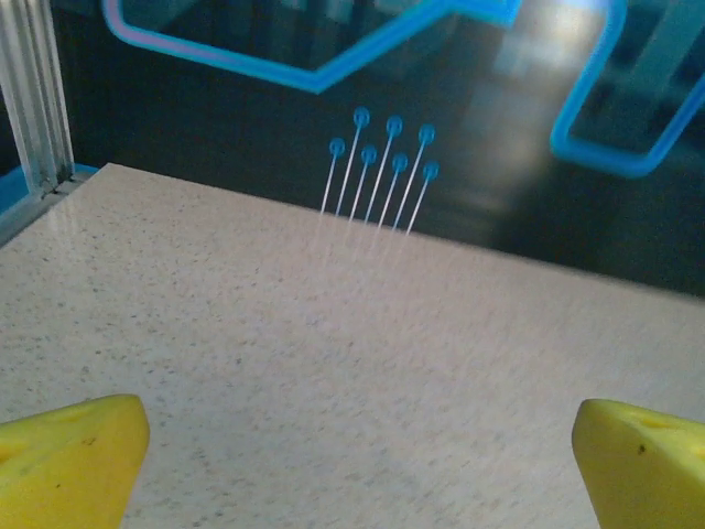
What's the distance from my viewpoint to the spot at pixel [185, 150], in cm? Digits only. 50
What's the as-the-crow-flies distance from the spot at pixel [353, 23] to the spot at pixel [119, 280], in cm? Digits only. 32
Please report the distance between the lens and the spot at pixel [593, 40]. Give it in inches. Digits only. 16
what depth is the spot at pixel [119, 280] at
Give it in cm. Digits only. 37
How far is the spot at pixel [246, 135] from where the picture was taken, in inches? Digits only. 19
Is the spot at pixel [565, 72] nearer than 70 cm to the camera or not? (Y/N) Y
